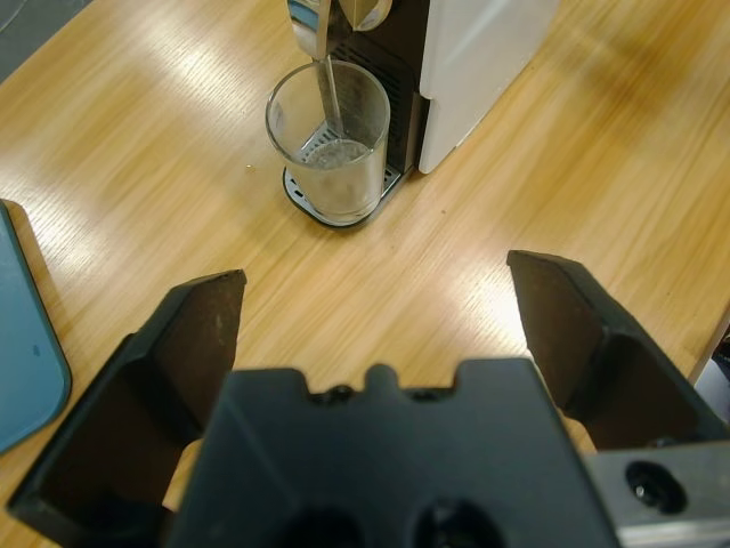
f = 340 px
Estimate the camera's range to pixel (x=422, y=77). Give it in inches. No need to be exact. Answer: 7 inches
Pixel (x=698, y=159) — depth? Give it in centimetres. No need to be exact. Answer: 31 centimetres
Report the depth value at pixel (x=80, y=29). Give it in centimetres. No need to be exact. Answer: 34 centimetres
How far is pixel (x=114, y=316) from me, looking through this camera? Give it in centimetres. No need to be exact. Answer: 28 centimetres
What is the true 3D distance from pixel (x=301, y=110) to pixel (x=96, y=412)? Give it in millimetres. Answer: 227 millimetres
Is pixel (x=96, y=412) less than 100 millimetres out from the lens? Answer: Yes
